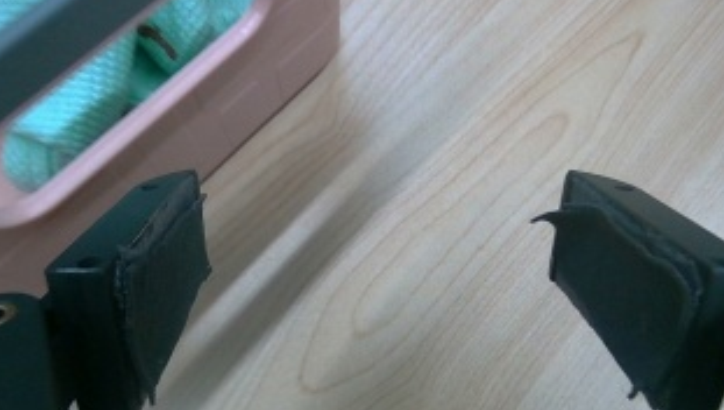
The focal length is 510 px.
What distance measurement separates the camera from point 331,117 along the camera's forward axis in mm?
180

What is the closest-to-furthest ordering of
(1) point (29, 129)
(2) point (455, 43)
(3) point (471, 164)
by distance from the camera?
(1) point (29, 129)
(3) point (471, 164)
(2) point (455, 43)

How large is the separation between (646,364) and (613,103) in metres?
0.126

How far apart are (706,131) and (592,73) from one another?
42 mm

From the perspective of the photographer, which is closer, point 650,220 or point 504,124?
point 650,220

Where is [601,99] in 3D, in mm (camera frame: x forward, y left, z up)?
(182, -85, 37)

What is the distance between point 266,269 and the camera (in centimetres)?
15.8

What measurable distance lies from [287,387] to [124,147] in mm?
79

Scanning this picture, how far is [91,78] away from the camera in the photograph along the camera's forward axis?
127mm

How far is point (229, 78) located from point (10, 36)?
6.3 cm

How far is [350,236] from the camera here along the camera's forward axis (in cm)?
16.2

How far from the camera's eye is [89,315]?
0.068 m

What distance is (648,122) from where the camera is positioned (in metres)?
0.177

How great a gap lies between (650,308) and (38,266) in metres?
0.127

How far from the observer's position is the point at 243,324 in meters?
0.151

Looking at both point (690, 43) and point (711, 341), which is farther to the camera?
point (690, 43)

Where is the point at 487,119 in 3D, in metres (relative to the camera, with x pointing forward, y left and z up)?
(0.179, -0.044, 0.030)

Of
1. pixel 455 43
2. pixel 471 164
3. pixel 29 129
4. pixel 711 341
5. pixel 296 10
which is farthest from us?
pixel 455 43

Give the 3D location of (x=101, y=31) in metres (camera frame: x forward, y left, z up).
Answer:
(0.093, 0.049, 0.033)

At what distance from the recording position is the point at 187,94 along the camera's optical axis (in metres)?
0.128

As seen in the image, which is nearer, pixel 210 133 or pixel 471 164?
pixel 210 133

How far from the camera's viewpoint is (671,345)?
74 mm

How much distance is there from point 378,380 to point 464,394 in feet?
0.080
